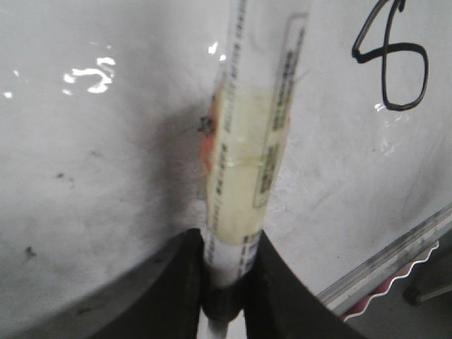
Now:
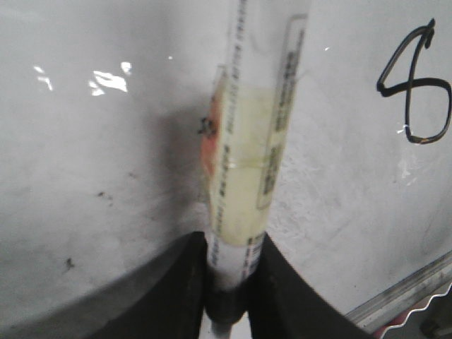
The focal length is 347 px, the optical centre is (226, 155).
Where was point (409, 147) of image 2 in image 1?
[387, 114]
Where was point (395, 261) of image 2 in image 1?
[377, 230]
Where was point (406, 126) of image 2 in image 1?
[383, 93]
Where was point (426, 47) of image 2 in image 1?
[400, 10]
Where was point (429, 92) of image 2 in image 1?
[404, 58]
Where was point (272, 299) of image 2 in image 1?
on the gripper
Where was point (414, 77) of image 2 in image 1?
[389, 42]
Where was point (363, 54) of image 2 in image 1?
[336, 18]
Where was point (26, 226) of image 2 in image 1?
out of view
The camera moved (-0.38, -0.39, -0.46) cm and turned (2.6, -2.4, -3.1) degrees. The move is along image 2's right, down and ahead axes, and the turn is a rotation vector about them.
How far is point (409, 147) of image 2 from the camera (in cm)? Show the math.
Match in image 1: (387, 114)
Lens distortion: small
Without the rotation = (387, 114) rotated by (-2.6, 2.4, 3.1) degrees = (406, 138)
Shift in y = 138 - 147 = -9 px, too small to triangulate
Depth by eye: about 17.9 cm
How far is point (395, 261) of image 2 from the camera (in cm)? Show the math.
Match in image 1: (377, 230)
Lens distortion: small
Without the rotation = (377, 230) rotated by (-2.6, 2.4, 3.1) degrees = (392, 257)
Shift in y = 257 - 261 = -4 px, too small to triangulate
Depth by eye: about 20.3 cm
